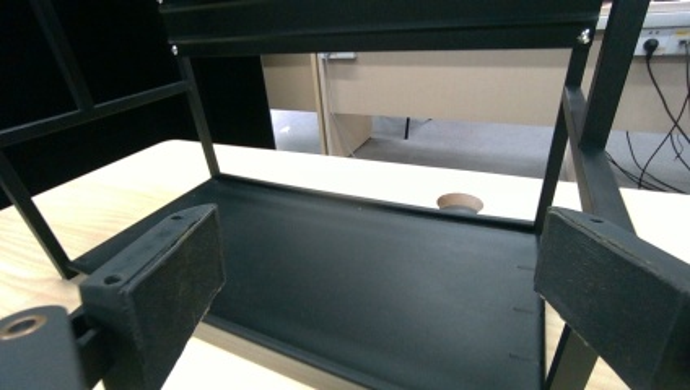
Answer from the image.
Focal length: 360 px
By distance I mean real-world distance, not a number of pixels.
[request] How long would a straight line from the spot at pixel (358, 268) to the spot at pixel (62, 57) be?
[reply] 12 inches or so.
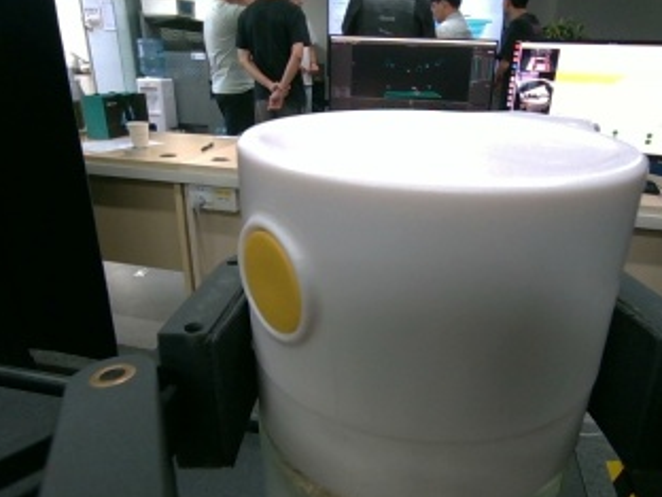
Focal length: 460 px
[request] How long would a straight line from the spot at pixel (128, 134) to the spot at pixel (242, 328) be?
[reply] 83 inches or so.
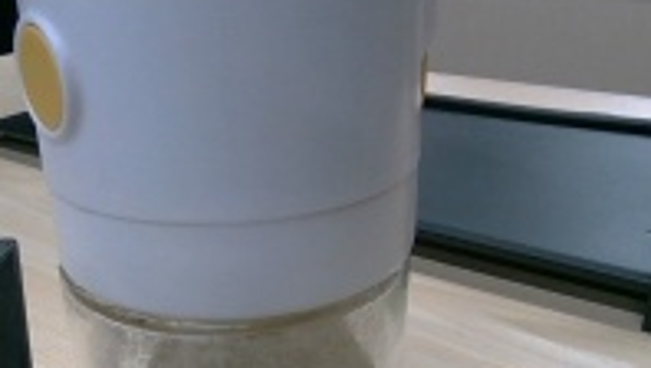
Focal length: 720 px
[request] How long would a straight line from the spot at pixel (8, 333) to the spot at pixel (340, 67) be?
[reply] 2 inches or so.
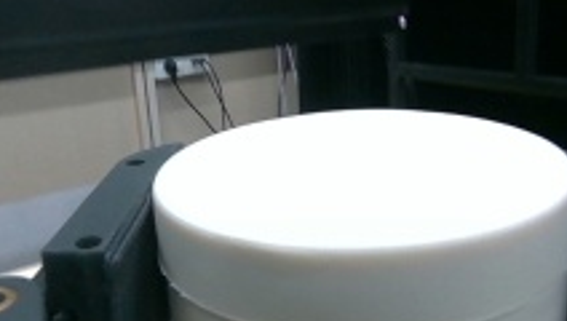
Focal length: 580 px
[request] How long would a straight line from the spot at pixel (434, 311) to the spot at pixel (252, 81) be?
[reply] 66 inches or so.
